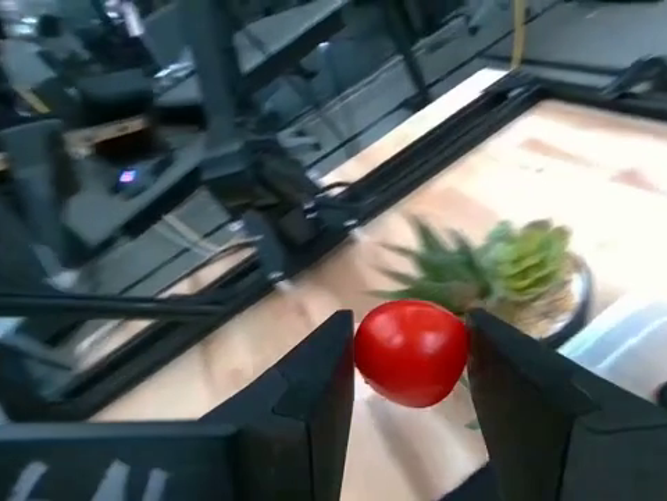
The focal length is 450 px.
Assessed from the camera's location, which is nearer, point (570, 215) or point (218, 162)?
point (570, 215)

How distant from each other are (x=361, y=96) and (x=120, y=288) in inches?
87.39

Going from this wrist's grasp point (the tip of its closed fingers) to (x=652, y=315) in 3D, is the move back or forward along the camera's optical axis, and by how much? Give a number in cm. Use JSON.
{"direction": "forward", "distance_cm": 12.3}

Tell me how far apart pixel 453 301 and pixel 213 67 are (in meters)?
0.36

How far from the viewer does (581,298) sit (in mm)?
277

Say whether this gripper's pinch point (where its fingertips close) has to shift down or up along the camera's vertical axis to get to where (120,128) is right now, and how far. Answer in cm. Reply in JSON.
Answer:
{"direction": "up", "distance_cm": 9.1}

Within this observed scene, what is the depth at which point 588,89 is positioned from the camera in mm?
515

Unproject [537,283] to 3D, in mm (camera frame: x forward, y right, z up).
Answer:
(287, 135, -22)

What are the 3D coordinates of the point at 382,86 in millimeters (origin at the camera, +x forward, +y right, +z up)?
(3464, 388, 1265)

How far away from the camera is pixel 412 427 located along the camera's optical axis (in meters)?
0.33

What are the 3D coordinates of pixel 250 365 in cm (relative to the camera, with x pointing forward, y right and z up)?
(47.7, -8.5, -11.9)

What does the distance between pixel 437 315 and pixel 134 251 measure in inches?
141.60

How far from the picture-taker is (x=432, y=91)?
3.02 m

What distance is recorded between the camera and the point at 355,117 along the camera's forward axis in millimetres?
3292

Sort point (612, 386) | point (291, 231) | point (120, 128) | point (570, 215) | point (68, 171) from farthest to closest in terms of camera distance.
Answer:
point (291, 231) > point (570, 215) > point (120, 128) > point (68, 171) > point (612, 386)

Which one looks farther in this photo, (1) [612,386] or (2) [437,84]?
(2) [437,84]

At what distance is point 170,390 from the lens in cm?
51.2

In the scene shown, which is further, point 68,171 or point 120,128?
point 120,128

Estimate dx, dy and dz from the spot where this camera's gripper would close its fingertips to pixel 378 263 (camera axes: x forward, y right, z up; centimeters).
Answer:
(38.9, 3.1, 0.4)

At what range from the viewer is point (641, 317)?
23.0cm

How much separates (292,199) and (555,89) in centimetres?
36.8

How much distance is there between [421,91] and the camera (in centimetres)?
298.1

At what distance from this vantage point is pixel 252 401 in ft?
0.21

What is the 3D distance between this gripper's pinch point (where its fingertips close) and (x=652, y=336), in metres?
0.20

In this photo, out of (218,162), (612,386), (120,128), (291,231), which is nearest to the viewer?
(612,386)

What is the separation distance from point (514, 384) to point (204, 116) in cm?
47.3

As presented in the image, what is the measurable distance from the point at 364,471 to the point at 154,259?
9.904 ft
